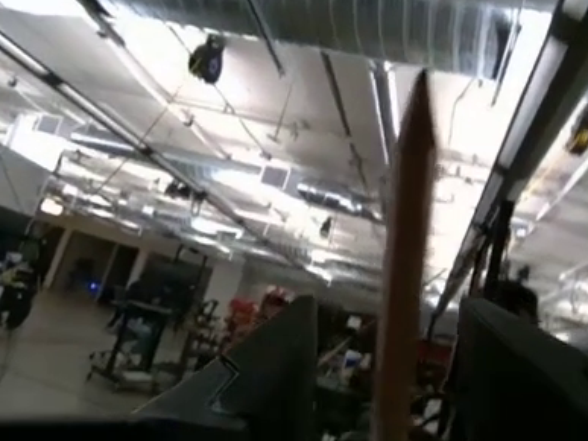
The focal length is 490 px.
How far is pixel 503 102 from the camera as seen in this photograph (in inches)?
116.05

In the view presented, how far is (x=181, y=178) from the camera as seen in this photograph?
552.8 centimetres

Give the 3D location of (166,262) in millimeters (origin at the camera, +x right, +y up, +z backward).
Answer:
(-1409, -473, -5704)

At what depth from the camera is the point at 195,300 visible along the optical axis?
561.8cm

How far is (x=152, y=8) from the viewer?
106.85 inches

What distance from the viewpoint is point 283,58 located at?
3.531m

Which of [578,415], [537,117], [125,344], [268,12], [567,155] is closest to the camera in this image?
[578,415]

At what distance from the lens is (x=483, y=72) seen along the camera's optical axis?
7.247ft

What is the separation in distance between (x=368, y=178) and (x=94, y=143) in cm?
294.7

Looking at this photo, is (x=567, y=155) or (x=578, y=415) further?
(x=567, y=155)

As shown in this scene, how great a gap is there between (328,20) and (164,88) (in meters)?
2.524

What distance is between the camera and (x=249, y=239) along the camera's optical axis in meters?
5.843

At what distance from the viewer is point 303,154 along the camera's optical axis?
4897mm

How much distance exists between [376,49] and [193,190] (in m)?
3.765

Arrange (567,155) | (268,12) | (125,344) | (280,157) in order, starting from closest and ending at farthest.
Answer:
(268,12)
(567,155)
(280,157)
(125,344)

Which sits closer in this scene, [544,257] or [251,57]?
[251,57]

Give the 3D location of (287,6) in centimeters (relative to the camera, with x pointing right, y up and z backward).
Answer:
(-2.2, 97.9, -230.0)

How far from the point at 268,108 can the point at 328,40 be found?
6.565ft

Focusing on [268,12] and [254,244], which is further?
[254,244]

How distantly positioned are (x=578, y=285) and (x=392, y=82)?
139.37 inches

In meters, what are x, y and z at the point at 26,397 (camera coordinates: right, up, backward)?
(-2.101, -1.406, -4.099)

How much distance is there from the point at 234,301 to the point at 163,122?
2.080m

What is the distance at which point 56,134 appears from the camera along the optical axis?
5.548 meters
